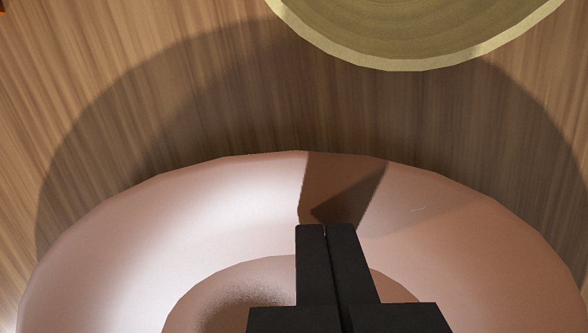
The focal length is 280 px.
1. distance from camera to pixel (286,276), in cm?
13.2 centimeters
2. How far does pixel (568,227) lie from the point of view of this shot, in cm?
12.5 centimeters
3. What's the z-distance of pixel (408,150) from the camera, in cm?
11.2 centimeters
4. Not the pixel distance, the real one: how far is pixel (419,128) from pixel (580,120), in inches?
2.4 inches
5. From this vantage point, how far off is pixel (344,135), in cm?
11.0 centimeters
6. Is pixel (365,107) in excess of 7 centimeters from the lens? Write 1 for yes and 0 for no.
1
